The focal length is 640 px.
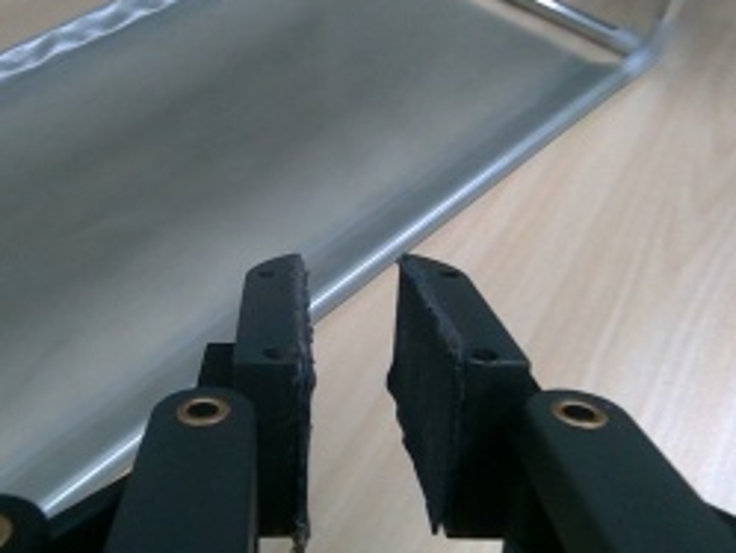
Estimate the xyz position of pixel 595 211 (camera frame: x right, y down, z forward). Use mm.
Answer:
(103, -30, 307)

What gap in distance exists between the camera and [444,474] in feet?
0.26

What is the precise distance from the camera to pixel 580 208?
308 mm

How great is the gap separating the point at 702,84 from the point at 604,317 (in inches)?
6.74

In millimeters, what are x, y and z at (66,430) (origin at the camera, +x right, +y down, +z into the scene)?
(-115, 59, 234)

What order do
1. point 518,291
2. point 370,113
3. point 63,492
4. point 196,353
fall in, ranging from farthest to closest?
point 370,113, point 518,291, point 196,353, point 63,492

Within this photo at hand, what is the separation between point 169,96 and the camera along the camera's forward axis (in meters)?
0.35

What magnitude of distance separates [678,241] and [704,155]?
61 mm

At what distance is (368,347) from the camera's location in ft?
0.86

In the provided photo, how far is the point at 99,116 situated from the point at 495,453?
12.83 inches

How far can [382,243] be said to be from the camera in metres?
0.29

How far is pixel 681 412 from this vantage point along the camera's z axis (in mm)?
250

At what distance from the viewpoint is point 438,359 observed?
0.08m

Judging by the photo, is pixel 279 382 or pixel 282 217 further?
pixel 282 217

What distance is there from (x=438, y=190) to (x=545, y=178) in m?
0.05

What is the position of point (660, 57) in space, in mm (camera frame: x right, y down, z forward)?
(163, -123, 377)

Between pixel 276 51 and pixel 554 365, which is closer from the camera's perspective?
pixel 554 365

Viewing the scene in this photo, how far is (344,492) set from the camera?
226 millimetres

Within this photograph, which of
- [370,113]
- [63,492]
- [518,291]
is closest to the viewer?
[63,492]

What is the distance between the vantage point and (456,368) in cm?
7.7

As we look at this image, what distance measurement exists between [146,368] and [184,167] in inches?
4.51

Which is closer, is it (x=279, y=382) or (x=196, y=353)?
(x=279, y=382)
